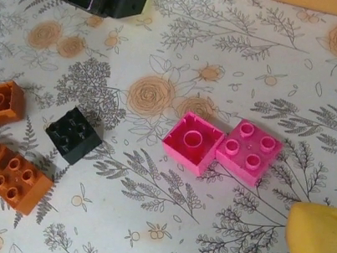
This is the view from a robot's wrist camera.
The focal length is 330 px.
The black brick at (72,134) is approximately 32 mm in width.
In camera coordinates, the tablecloth at (220,30) has a depth of 301 mm.
From where the picture was taken, the flowered table at (261,47) is about 281 mm away.
